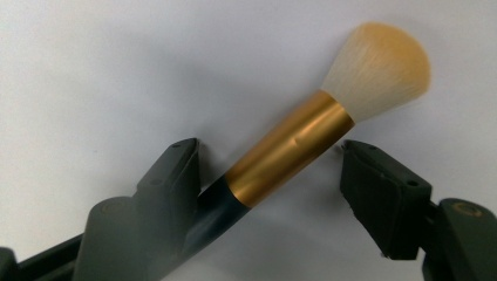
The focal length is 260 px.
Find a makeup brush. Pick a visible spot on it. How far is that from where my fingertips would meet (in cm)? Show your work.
Where the fingertips would meet: pixel (268, 154), depth ~ 11.2 cm
Makeup brush: pixel (346, 100), depth ~ 7.2 cm
Ahead = object depth - fingertip depth = 7.2 - 11.2 = -4.0 cm
Right of the fingertips ~ 1.9 cm
Down from the fingertips ~ -1.8 cm
Straight-line distance = sqrt(ahead**2 + right**2 + down**2) = sqrt((-4.0)**2 + 1.9**2 + (-1.8)**2) = 4.8 cm
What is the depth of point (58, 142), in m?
0.10
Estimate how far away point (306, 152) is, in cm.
7.5
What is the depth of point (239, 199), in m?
0.08
